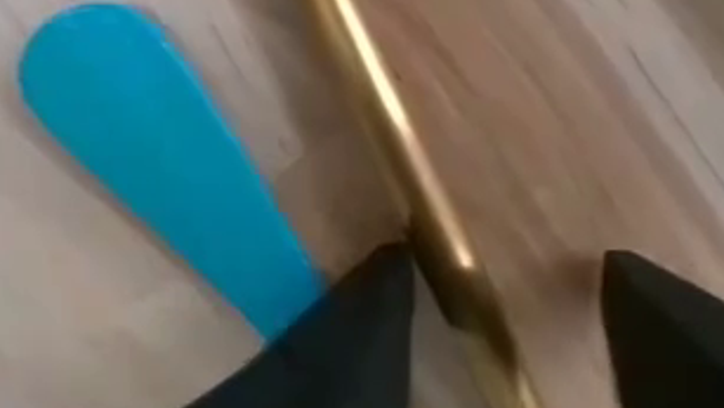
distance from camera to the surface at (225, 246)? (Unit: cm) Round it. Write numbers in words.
Ten centimetres
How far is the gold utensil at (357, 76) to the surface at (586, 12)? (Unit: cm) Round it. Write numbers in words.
Three centimetres
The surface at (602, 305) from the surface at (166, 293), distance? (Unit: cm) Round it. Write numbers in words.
Six centimetres
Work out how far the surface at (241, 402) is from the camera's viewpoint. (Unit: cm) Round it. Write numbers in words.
Seven centimetres
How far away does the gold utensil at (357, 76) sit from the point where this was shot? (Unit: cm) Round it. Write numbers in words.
Ten centimetres
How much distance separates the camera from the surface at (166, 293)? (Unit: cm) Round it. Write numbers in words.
Eleven centimetres
